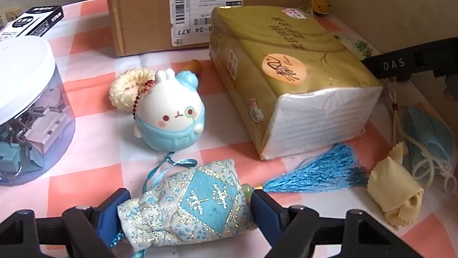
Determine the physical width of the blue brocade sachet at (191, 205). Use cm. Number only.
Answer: 3.7
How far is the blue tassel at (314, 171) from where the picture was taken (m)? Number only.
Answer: 0.178
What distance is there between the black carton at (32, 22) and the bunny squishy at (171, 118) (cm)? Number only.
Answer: 30.3
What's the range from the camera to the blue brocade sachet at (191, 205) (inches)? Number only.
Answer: 5.1
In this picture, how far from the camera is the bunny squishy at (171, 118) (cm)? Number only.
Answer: 16.1
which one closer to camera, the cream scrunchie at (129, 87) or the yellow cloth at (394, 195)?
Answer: yellow cloth
